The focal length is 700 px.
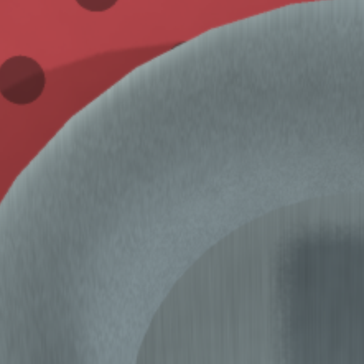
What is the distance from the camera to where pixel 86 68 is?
0.405 ft

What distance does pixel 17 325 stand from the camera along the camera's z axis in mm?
118

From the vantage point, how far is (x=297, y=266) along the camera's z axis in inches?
4.96

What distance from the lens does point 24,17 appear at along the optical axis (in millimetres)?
122

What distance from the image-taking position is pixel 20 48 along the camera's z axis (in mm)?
123
